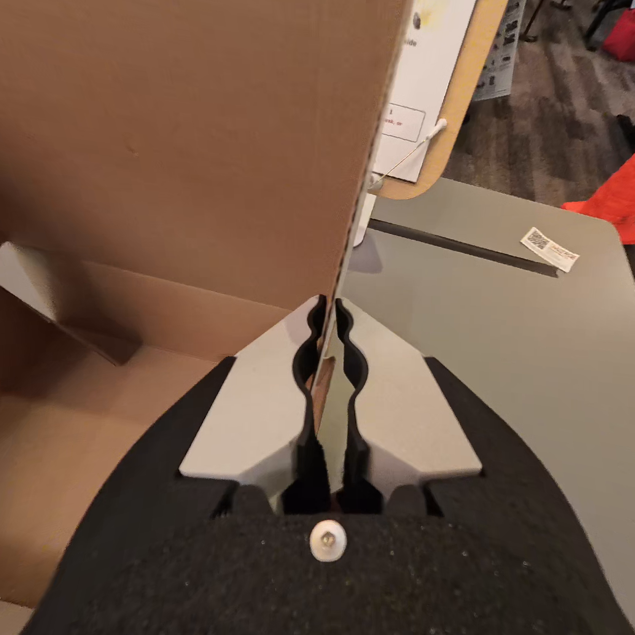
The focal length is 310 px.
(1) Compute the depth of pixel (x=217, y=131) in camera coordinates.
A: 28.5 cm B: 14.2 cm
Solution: B: 14.2 cm
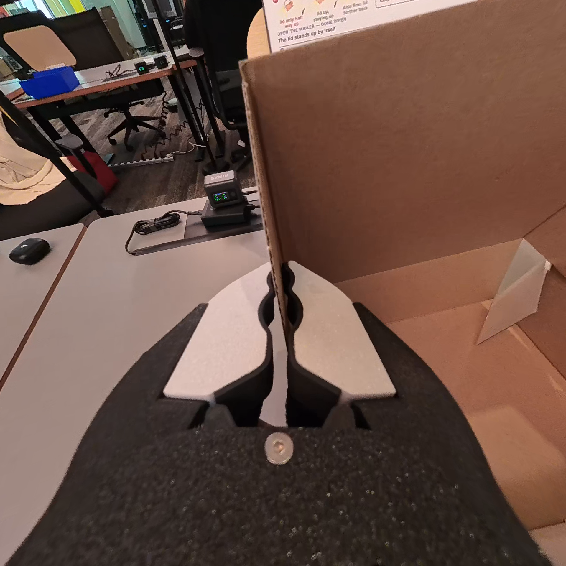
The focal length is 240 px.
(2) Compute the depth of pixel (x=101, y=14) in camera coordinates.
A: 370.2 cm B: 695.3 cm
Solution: A: 370.2 cm
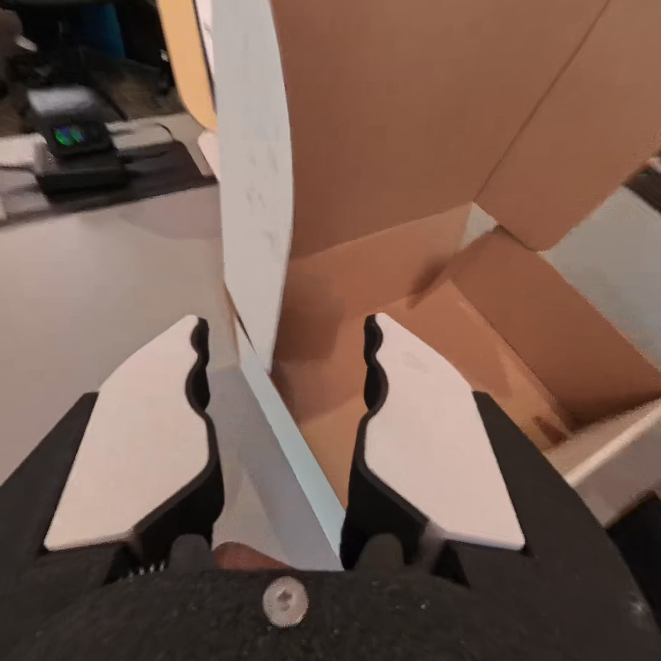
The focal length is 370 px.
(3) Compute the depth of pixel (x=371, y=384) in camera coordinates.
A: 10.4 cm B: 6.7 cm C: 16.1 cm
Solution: A: 10.4 cm
